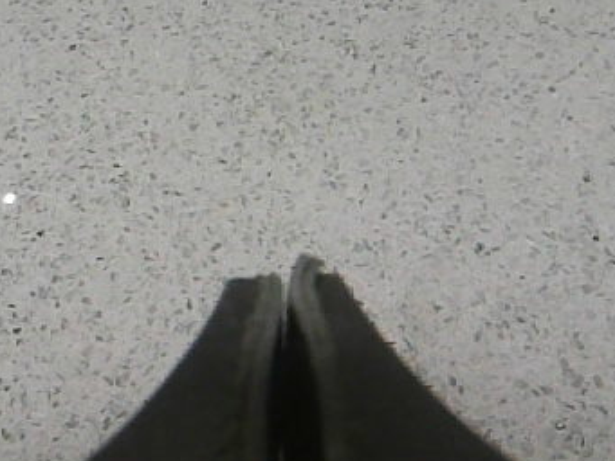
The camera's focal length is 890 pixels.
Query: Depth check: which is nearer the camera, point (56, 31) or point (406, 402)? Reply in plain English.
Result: The nearer one is point (406, 402).
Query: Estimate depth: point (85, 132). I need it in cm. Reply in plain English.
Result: It's roughly 29 centimetres from the lens.
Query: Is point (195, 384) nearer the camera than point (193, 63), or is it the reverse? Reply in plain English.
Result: Point (195, 384) is nearer.
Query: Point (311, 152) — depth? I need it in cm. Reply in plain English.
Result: 28 centimetres, roughly.
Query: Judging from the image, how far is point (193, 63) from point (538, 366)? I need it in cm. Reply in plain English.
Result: The distance is about 14 centimetres.
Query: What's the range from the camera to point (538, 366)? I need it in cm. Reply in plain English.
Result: It's about 25 centimetres away.
